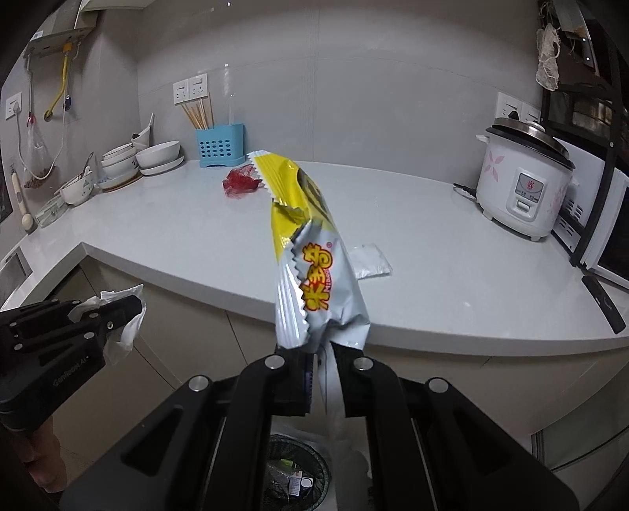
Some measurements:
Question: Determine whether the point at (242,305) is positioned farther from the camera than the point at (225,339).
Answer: no

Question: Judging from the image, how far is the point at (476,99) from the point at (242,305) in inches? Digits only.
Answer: 29.0

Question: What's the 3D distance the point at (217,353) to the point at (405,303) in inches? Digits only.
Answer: 14.9

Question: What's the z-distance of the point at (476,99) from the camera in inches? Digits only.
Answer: 18.1

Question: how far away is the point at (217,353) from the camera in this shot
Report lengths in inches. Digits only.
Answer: 17.1

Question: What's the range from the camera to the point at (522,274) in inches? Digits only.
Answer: 11.9

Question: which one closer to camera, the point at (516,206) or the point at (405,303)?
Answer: point at (405,303)

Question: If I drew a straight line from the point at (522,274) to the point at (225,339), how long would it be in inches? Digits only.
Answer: 20.5

